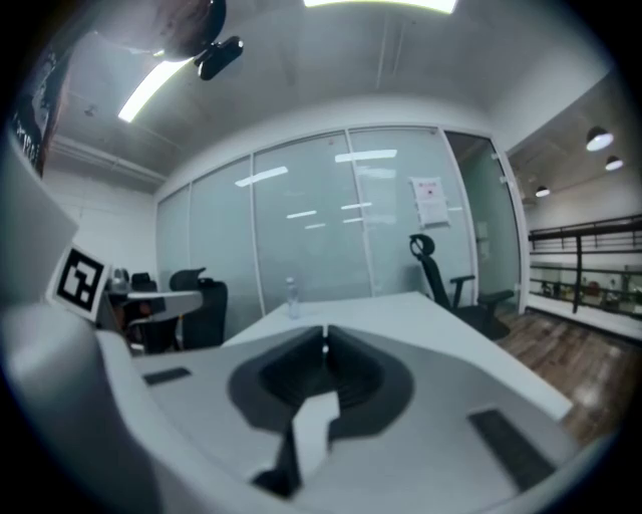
The depth at the printed notice seen at (429, 202) is 1.20 m.
Seen from the camera, pixel (351, 143) lies at a depth of 1.32 m.
Along the camera's viewing axis, pixel (311, 238) is 1.37 m out.
The real-world distance between the printed notice seen at (429, 202) and pixel (311, 238) is approximately 1.17 m.
Pixel (318, 246) has a depth from the camera of 1.35 m.
The depth at pixel (216, 225) is 1.56 m.
Between pixel (421, 216) and pixel (250, 202), the more distant from the lens is pixel (250, 202).
The segment joining pixel (310, 191) and pixel (250, 202) has a length of 0.67 m.
